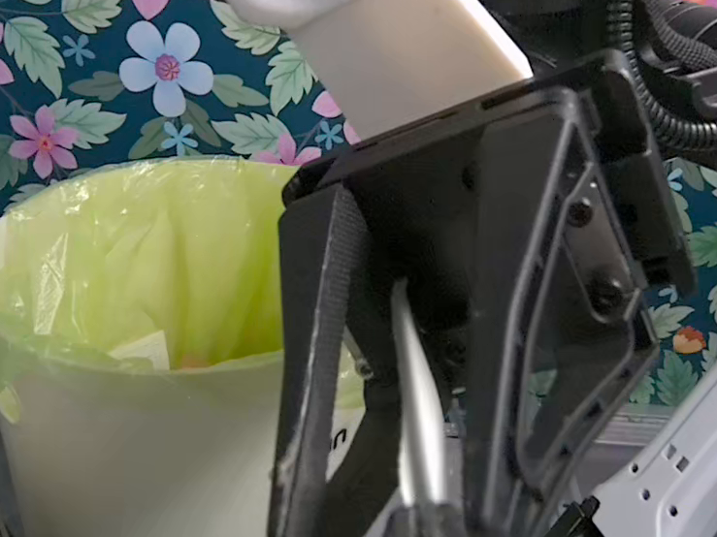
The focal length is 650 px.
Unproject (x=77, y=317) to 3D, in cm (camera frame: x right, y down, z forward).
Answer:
(-19.0, 2.7, 48.5)

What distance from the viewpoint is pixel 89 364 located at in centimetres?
32.3

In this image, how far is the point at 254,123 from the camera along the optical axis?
649 millimetres

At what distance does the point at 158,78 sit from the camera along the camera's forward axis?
24.92 inches

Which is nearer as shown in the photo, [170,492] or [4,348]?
[4,348]

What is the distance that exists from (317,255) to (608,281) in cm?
7.1

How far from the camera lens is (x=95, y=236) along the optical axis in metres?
0.491

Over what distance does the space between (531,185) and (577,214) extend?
0.063 feet

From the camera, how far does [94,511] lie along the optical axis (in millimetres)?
374

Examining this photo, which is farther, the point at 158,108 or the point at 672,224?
the point at 158,108

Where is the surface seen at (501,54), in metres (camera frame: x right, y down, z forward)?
(0.039, -0.055, 0.168)

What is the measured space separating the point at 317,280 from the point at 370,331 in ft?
0.076

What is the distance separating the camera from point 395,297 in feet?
0.577

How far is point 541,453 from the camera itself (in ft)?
0.439

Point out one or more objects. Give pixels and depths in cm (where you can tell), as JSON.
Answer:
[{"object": "bin", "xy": [139, 491], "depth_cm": 36.1}, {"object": "receipt", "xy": [420, 390]}]

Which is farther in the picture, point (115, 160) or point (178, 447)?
point (115, 160)

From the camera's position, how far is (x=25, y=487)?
0.395 metres

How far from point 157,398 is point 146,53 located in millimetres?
401
